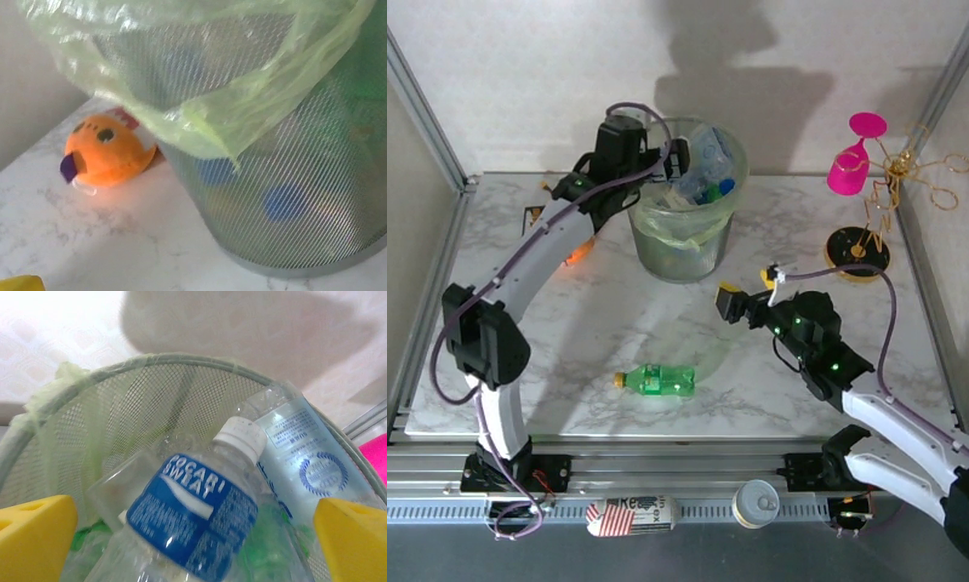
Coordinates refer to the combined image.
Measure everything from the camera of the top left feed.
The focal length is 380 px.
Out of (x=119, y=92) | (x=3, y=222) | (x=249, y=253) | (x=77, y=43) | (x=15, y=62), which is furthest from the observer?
(x=15, y=62)

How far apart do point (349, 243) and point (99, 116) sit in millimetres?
360

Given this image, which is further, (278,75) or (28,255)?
(28,255)

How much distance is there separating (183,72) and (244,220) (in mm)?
139

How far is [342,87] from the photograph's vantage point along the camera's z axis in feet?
0.672

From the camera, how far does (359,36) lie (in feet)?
0.637

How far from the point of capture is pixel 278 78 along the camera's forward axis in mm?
186

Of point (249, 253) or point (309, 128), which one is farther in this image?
point (249, 253)

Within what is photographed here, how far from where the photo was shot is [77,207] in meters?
0.538

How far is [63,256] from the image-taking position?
0.466 metres

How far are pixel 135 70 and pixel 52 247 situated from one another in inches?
13.99

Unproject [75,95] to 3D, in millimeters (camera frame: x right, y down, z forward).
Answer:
(-270, -114, 908)

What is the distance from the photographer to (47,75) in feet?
2.807

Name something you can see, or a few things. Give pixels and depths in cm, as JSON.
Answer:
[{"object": "bag liner", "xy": [213, 31], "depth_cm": 17.0}]

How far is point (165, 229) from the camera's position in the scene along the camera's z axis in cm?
43.9

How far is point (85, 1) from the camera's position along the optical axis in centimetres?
18.4

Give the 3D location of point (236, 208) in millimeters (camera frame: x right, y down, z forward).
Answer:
(32, 46, 279)

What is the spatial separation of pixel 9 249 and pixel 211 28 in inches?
18.29
